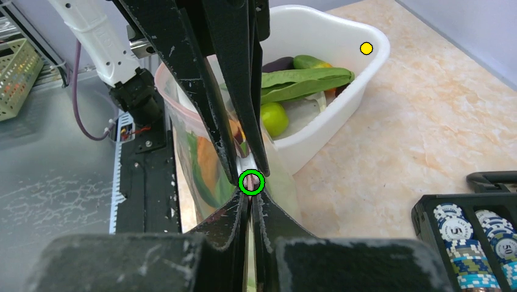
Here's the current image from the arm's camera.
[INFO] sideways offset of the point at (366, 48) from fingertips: 20.7 cm right
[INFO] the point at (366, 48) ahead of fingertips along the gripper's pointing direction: 37.5 cm
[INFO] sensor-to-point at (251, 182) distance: 12.2 cm
